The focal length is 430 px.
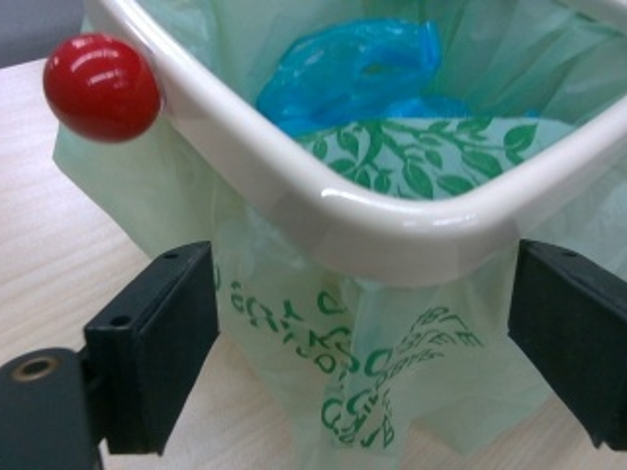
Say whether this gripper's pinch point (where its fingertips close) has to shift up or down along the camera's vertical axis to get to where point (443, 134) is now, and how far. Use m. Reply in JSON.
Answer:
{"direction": "up", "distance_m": 0.032}

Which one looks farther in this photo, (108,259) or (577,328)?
(108,259)

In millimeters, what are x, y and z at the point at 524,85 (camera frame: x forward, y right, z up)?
(186, 94, 67)

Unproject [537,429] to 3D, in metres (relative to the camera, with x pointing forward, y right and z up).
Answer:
(0.195, 0.106, -0.092)

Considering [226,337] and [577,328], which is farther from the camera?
[226,337]

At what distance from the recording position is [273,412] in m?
0.196

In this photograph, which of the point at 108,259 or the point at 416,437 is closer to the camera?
the point at 416,437

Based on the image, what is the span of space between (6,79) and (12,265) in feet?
0.663

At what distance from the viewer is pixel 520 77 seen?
186 mm

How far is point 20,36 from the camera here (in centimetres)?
167.5

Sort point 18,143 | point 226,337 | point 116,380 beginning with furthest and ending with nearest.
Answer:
point 18,143
point 226,337
point 116,380

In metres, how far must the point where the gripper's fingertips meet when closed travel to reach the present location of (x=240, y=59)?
0.127

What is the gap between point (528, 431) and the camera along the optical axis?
0.194m

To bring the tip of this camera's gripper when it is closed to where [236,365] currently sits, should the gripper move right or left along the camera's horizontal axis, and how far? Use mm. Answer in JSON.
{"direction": "left", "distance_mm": 52}

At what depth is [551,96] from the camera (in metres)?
0.177

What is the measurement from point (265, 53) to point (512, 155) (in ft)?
0.466

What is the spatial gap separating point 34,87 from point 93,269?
0.204 metres

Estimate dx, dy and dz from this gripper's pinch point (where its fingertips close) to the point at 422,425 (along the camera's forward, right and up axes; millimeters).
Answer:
(81, 36, -81)

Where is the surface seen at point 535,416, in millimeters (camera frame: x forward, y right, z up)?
(199, 107, -87)

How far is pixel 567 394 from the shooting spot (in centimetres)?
7.8

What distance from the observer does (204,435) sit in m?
0.189

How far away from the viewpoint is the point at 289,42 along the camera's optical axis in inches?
7.92

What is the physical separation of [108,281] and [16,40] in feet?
6.267

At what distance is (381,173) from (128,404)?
67 mm

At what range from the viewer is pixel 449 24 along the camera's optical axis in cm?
19.9

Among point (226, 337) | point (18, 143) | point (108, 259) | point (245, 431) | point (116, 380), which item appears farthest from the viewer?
point (18, 143)

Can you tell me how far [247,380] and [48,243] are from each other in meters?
0.146
